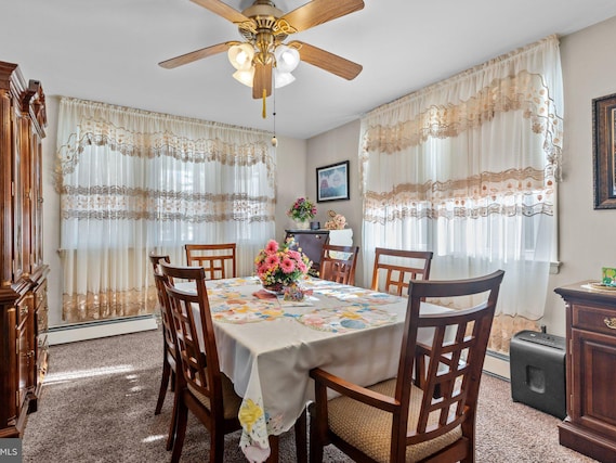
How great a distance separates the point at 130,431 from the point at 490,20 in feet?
11.3

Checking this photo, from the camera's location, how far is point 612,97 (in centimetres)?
222

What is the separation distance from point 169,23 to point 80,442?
263cm

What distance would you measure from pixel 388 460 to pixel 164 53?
2.93 metres

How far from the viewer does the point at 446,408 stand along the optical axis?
114 centimetres

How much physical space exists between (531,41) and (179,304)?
3.03 metres

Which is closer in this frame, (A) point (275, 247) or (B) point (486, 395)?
(A) point (275, 247)

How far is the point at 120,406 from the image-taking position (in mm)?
2167

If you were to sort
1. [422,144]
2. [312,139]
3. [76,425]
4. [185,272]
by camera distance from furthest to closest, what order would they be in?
1. [312,139]
2. [422,144]
3. [76,425]
4. [185,272]

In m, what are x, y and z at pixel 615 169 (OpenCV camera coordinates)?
(1.98, -0.40, 2.20)

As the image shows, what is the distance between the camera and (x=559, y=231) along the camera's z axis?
2.48 meters

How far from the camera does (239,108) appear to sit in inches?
149

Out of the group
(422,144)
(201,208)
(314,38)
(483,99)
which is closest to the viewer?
(314,38)

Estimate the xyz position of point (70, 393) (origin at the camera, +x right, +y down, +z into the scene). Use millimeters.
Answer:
(-1736, 1179, 2313)

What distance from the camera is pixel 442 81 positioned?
313cm

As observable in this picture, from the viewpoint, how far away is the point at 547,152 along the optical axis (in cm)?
247

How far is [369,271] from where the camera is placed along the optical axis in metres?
3.97

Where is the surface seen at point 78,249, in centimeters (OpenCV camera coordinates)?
(-249, 20, 342)

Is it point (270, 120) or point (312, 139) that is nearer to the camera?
point (270, 120)

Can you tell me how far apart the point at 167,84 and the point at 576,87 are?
10.9ft

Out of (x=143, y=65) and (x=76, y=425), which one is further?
(x=143, y=65)

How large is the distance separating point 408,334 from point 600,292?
1471 millimetres

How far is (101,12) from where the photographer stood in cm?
201
